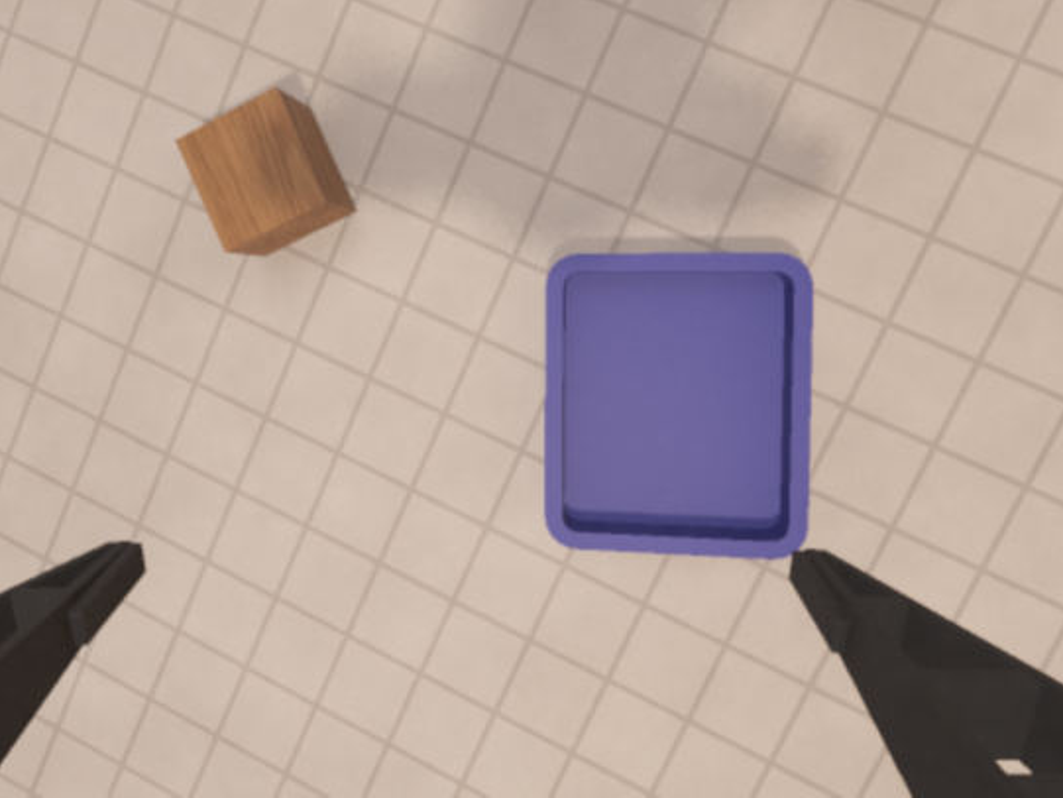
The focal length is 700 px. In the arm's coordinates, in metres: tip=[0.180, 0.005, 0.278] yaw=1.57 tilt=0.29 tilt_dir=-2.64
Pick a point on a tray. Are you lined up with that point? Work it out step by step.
Tray: pixel (678, 403)
Spot straight below the gripper: (557, 396)
Offset right in the image ≈ 0.053 m
Offset up in the image ≈ -0.005 m
Image right, in the arm's axes = (cos(yaw), sin(yaw)) = (cos(1.57), sin(1.57)) = (0.001, 1.000)
Image up, in the arm's axes = (-sin(yaw), cos(yaw)) = (-1.000, 0.001)
Move = offset right × image right + offset up × image up = 0.053 × (0.001, 1.000) + (-0.005) × (-1.000, 0.001) = (0.005, 0.053) m
Target = tip + move = (0.180, 0.005) + (0.005, 0.053) = (0.185, 0.058) m
Length of the move = √(0.005² + 0.053²) = 0.053 m
Lined up (within 0.02 m)? 0.053 ≥ 0.02, so no
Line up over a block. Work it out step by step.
Block: pixel (266, 173)
Spot straight below the gripper: (557, 396)
Offset right in the image ≈ -0.125 m
Offset up in the image ≈ 0.094 m
Image right, in the arm's axes = (cos(yaw), sin(yaw)) = (cos(1.57), sin(1.57)) = (0.001, 1.000)
Image up, in the arm's axes = (-sin(yaw), cos(yaw)) = (-1.000, 0.001)
Move = offset right × image right + offset up × image up = -0.125 × (0.001, 1.000) + 0.094 × (-1.000, 0.001) = (-0.094, -0.125) m
Target = tip + move = (0.180, 0.005) + (-0.094, -0.125) = (0.086, -0.120) m
Length of the move = √((-0.094)² + (-0.125)²) = 0.156 m
Lined up before moving (within 0.02 m)? 0.156 ≥ 0.02, so no
